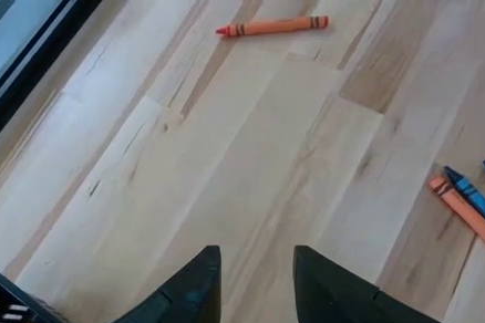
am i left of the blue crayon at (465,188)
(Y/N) Y
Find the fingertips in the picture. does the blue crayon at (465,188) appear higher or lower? higher
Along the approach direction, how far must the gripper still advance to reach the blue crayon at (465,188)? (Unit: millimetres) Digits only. 129
